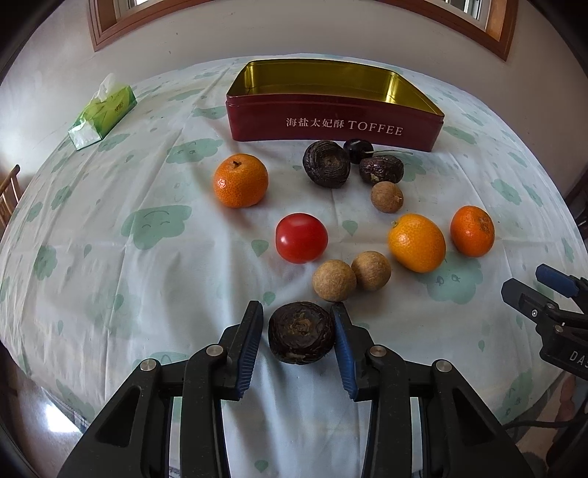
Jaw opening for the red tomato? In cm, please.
3
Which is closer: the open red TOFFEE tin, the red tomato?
red tomato
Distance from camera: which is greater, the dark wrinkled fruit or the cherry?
cherry
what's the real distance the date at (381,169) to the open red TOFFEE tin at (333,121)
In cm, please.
8
